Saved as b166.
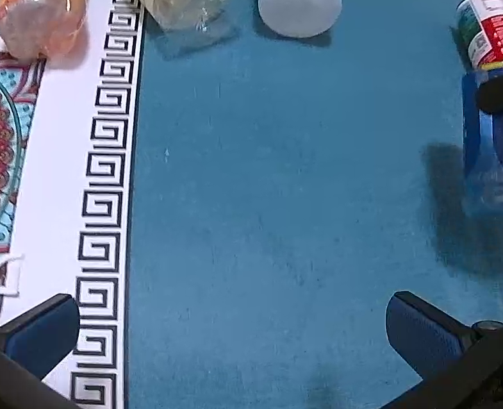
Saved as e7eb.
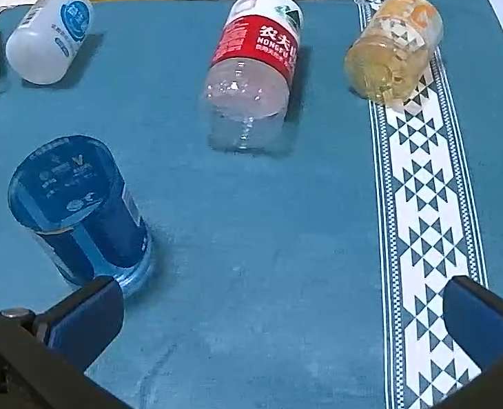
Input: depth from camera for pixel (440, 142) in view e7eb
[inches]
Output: 14.4
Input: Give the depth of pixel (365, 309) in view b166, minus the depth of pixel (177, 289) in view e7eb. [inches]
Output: -2.3
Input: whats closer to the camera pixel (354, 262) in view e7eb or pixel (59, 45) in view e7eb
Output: pixel (354, 262) in view e7eb
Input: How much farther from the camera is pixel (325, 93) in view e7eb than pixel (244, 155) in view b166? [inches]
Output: 4.5
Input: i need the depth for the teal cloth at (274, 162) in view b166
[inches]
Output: 11.3
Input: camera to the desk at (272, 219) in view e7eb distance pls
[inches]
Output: 13.4
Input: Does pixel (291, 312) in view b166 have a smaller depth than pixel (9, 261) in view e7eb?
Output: Yes.
